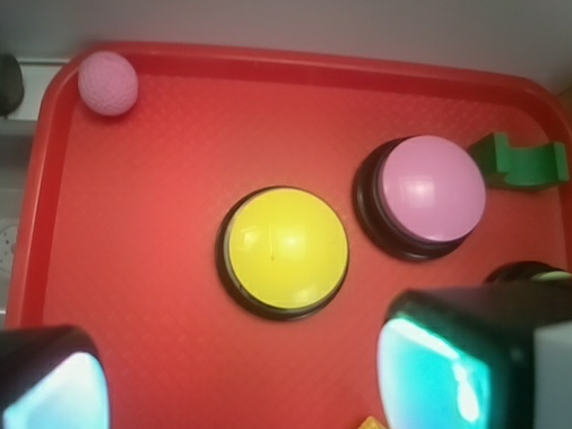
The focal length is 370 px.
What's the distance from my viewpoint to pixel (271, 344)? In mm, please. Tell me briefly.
In camera coordinates, pixel (271, 344) has a depth of 239 mm.
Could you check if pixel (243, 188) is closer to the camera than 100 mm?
No.
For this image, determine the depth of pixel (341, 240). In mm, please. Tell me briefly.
Pixel (341, 240) lies at roughly 226 mm from the camera.
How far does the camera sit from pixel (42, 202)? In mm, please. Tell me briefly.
Looking through the camera, pixel (42, 202) is about 223 mm away.
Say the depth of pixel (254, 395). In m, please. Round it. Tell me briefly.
The distance between the lens and pixel (254, 395) is 0.23 m.
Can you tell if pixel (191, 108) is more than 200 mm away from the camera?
Yes.
